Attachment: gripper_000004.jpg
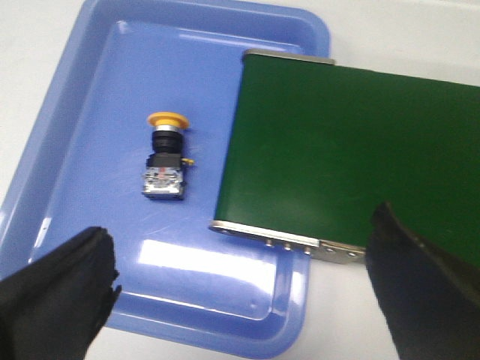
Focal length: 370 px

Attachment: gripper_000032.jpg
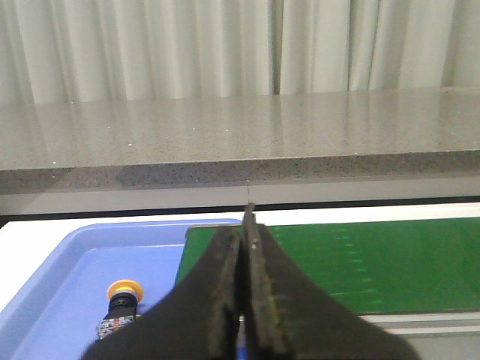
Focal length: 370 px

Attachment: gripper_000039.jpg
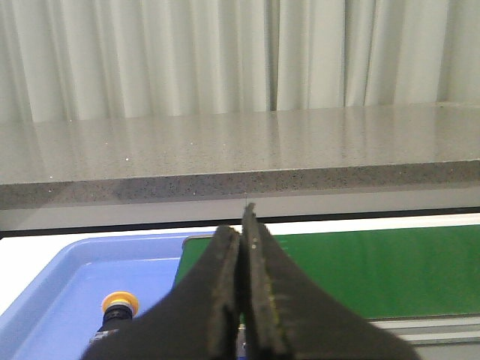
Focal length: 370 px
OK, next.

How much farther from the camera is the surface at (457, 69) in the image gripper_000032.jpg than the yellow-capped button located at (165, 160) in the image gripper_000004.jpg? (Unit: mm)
827
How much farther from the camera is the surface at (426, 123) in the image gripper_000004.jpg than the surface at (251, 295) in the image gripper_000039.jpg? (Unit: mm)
213
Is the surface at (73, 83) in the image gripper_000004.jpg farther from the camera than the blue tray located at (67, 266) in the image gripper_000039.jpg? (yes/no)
No
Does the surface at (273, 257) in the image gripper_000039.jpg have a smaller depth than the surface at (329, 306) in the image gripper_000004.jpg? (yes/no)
Yes
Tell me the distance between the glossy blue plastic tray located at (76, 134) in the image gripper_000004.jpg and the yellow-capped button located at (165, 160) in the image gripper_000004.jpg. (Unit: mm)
109
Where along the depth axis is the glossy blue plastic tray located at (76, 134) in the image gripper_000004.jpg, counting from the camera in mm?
371
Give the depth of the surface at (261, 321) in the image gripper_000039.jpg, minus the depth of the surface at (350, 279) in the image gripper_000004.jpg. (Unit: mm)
-247
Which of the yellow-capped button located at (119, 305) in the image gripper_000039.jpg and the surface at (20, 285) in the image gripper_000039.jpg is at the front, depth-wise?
yellow-capped button located at (119, 305) in the image gripper_000039.jpg
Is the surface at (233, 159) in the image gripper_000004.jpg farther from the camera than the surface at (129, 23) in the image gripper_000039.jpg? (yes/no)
No
